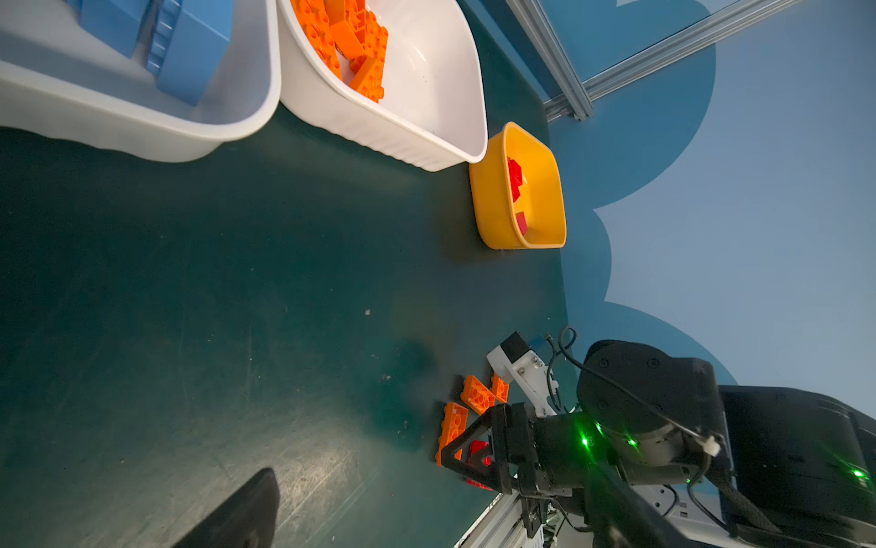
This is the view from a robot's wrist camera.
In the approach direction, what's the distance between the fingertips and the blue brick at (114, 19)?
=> about 12.4 cm
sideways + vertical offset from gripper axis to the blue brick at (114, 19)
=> left 15.2 cm and up 13.1 cm
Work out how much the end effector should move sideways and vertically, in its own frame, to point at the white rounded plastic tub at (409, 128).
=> left 2.0 cm and up 8.6 cm
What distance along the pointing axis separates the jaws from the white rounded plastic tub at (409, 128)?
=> about 22.6 cm
